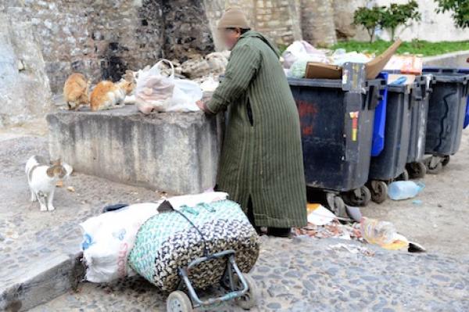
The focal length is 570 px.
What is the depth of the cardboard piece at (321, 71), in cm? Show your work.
Opposite edges: (305, 70), (342, 71)
Actual size ~ 36.1 cm
Size in pixels = sqrt((342 - 305)**2 + (71 - 70)**2) = 37 px
Distance = focal length * actual size / size in pixels = 570 * 36.1 / 37 = 556.1 cm
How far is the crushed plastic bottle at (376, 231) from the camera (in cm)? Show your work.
Opposite edges: (359, 227), (397, 234)
Actual size ~ 32.5 cm
Size in pixels = sqrt((397 - 359)**2 + (234 - 227)**2) = 39 px
Distance = focal length * actual size / size in pixels = 570 * 32.5 / 39 = 475.0 cm
